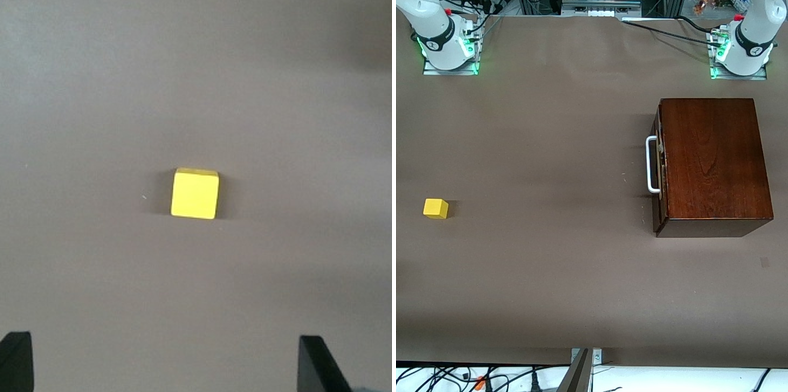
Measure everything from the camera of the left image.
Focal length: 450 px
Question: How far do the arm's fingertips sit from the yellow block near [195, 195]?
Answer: Estimated at 34.4 centimetres.

